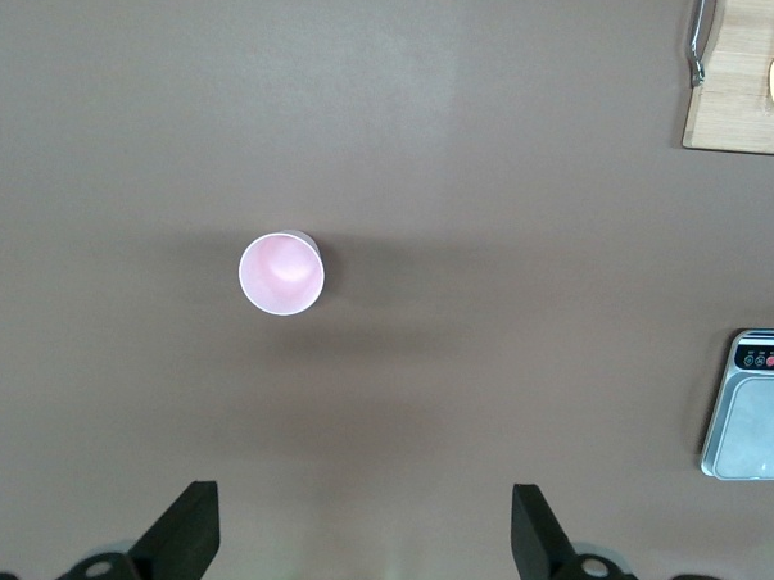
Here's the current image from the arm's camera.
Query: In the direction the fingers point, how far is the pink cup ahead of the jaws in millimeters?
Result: 365 millimeters.
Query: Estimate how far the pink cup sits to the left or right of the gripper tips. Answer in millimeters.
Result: 115 millimeters left.
